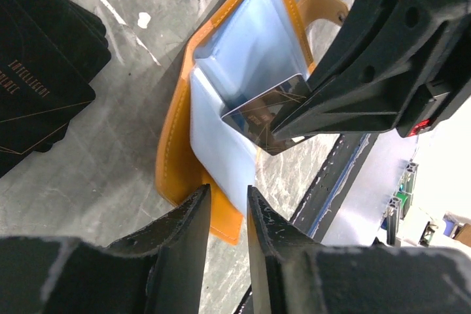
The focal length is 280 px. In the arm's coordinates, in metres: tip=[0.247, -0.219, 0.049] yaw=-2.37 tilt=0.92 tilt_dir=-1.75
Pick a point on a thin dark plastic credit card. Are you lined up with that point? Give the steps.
Thin dark plastic credit card: at (260, 111)
Where the gripper would land if lowered straight down: (216, 185)
Error right in the picture ≈ 0.044 m
Error up in the picture ≈ 0.032 m
Picture right, in the arm's axes = (cos(yaw), sin(yaw)) = (cos(-2.37), sin(-2.37)) = (-0.717, -0.697)
Picture up, in the arm's axes = (-sin(yaw), cos(yaw)) = (0.697, -0.717)
Move = error right × picture right + error up × picture up = 0.044 × (-0.717, -0.697) + 0.032 × (0.697, -0.717) = (-0.009, -0.054) m
New position = tip + move = (0.247, -0.219) + (-0.009, -0.054) = (0.238, -0.273) m
Distance to move = √((-0.009)² + (-0.054)²) = 0.055 m
Lined up (within 0.02 m)? 0.055 ≥ 0.02, so no
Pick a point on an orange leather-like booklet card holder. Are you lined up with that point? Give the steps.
Orange leather-like booklet card holder: at (180, 164)
Where the gripper would land if lowered straight down: (216, 185)
Error right in the picture ≈ -0.019 m
Error up in the picture ≈ 0.017 m
Picture right, in the arm's axes = (cos(yaw), sin(yaw)) = (cos(-2.37), sin(-2.37)) = (-0.717, -0.697)
Picture up, in the arm's axes = (-sin(yaw), cos(yaw)) = (0.697, -0.717)
Move = error right × picture right + error up × picture up = -0.019 × (-0.717, -0.697) + 0.017 × (0.697, -0.717) = (0.025, 0.001) m
New position = tip + move = (0.247, -0.219) + (0.025, 0.001) = (0.272, -0.218) m
Distance to move = √(0.025² + 0.001²) = 0.025 m
Lined up (within 0.02 m)? 0.025 ≥ 0.02, so no
